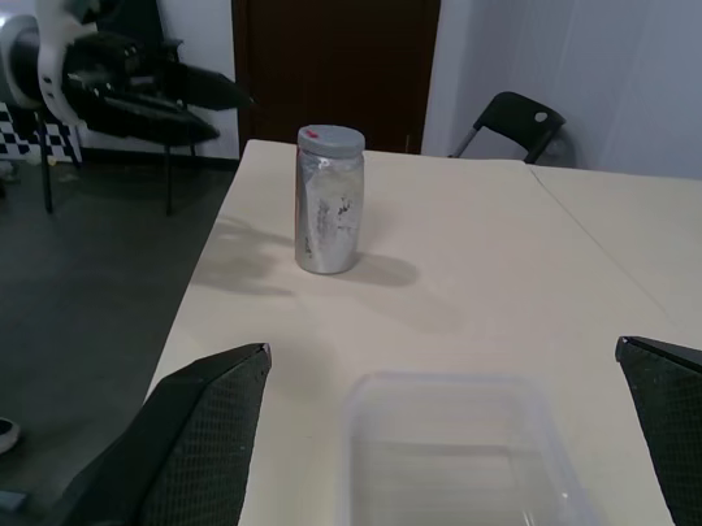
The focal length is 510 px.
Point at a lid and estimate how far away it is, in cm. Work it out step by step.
Position in the image: (330, 142)
Edge pixels: (298, 137), (364, 145)
Size in the image = sqrt((364 - 298)^2 + (145 - 137)^2) = 66 px
Actual size: about 4.7 cm
Depth = focal length * actual size / size in the image = 510 * 4.7 / 66 = 36.3 cm
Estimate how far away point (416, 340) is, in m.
0.357
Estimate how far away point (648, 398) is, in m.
0.091
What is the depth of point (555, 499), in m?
0.244
